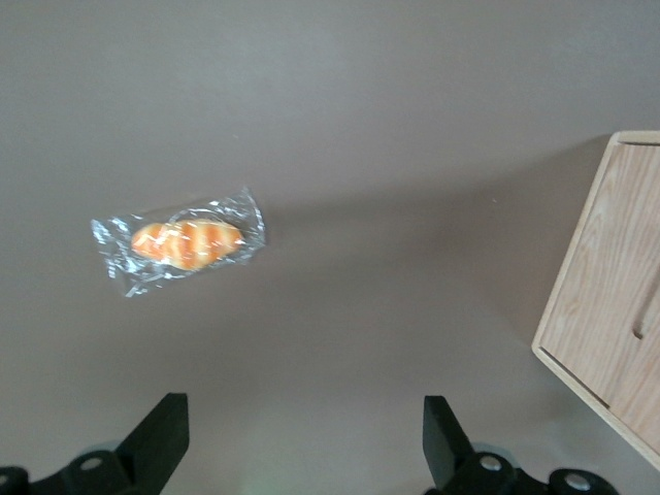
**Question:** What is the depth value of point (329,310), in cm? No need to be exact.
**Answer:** 57 centimeters or so.

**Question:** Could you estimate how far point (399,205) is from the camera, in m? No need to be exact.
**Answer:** It's 0.53 meters away.

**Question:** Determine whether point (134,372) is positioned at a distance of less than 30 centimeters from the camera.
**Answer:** nope

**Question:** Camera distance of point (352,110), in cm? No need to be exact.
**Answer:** That's 49 centimeters.

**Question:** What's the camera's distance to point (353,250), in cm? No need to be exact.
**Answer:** Roughly 54 centimeters.

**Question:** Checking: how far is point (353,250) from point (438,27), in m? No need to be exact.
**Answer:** Looks like 0.29 meters.

